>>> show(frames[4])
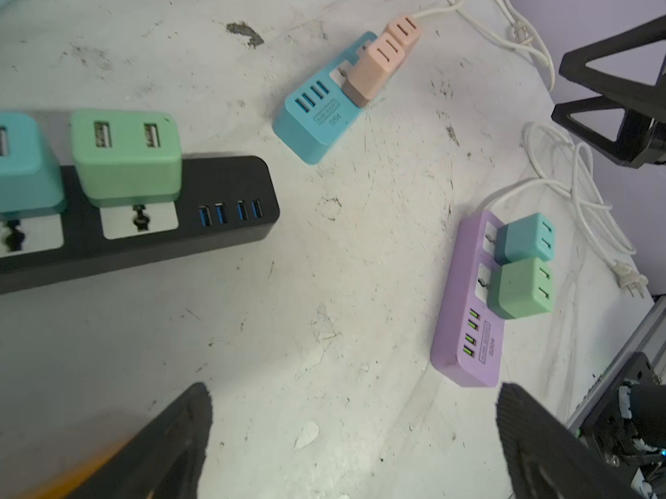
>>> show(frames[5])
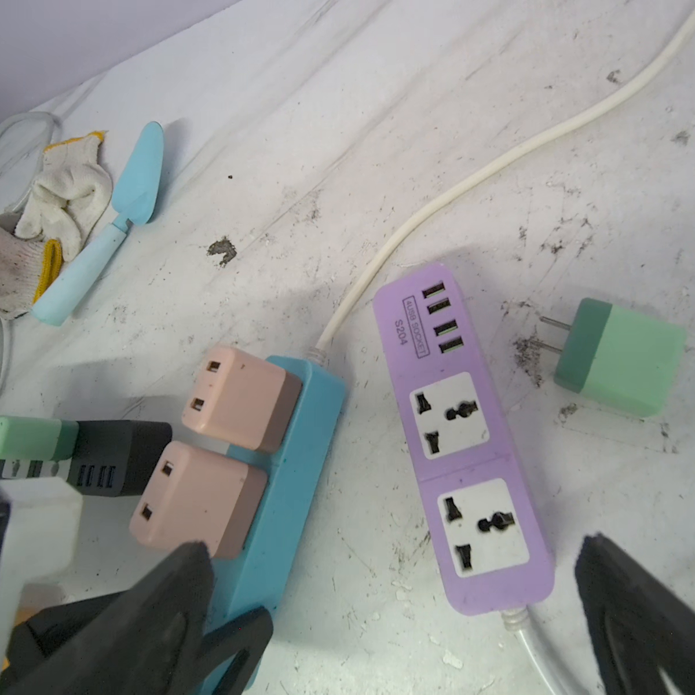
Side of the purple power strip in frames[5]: right.
